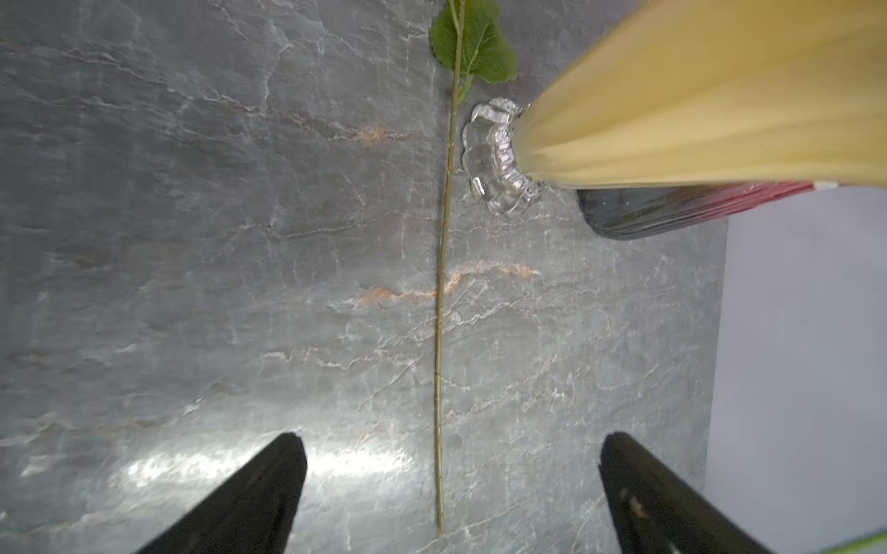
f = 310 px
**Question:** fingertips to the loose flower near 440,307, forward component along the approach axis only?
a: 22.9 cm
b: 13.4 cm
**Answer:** b: 13.4 cm

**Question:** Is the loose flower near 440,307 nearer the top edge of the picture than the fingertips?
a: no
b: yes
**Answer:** b: yes

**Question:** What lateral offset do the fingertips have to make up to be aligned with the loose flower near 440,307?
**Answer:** Left: 0.5 cm

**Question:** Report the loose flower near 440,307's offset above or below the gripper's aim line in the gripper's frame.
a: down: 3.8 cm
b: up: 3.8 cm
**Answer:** a: down: 3.8 cm

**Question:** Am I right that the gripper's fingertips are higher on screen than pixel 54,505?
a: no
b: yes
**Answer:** b: yes

